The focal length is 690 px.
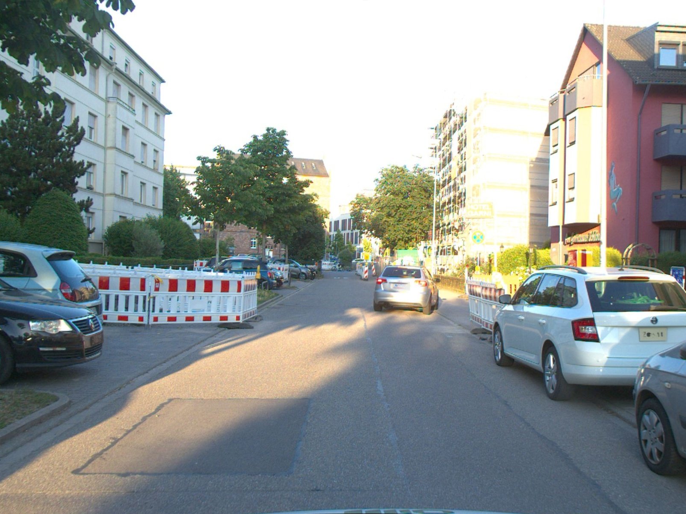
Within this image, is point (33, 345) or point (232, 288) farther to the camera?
point (232, 288)

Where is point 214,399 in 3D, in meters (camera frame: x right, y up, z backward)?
(-1.37, -1.45, -7.44)

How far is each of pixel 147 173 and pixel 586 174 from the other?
3621 centimetres

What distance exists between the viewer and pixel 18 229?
24.7 meters

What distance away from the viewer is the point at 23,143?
28699 mm

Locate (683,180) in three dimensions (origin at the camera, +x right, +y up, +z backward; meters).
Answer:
(15.81, 3.37, -31.72)

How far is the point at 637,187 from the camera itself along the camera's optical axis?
31608 millimetres

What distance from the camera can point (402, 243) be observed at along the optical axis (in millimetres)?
65189

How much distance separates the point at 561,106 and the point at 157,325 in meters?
29.1

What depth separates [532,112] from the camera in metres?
52.9

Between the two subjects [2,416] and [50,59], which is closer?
[2,416]

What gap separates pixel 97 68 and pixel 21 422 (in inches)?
136

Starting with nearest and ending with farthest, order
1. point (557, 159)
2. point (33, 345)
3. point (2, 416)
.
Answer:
point (2, 416), point (33, 345), point (557, 159)

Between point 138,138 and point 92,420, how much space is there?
51144 mm

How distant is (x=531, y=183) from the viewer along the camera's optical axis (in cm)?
5299

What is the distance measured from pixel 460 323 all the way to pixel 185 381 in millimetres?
10336

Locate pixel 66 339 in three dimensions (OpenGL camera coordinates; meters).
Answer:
(-3.12, -0.89, -7.91)

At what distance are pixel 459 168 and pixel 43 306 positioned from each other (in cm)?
5167

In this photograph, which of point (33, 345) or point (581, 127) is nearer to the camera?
point (33, 345)

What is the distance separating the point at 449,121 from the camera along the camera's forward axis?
233 ft

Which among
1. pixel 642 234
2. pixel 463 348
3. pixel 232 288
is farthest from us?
pixel 642 234

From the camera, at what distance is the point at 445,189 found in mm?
65145

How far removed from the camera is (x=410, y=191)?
64.8m
